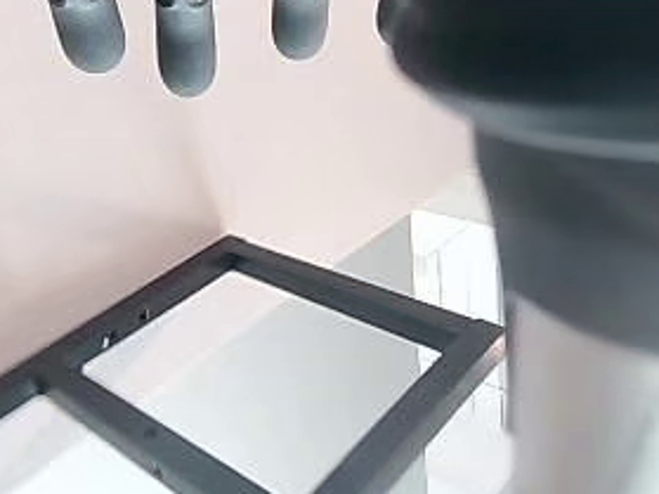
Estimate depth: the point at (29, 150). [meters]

0.496 meters

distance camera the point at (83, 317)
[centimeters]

58.0 centimeters

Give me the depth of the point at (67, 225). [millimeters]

541 millimeters

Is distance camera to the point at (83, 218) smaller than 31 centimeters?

No

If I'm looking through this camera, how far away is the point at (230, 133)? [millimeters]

681 millimeters

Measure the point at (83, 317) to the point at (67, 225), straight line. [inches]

3.4 inches

